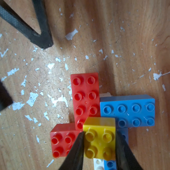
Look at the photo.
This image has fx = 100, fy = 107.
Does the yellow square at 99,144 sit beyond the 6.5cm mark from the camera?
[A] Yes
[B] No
A
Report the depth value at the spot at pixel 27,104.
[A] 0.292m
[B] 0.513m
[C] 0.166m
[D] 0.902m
C
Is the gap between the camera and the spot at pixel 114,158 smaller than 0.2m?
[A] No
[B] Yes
B
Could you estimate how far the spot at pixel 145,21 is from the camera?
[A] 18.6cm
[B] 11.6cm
B
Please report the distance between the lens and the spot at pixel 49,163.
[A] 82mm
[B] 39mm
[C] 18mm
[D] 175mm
D
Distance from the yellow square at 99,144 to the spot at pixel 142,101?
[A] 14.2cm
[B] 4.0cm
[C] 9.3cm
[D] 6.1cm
D
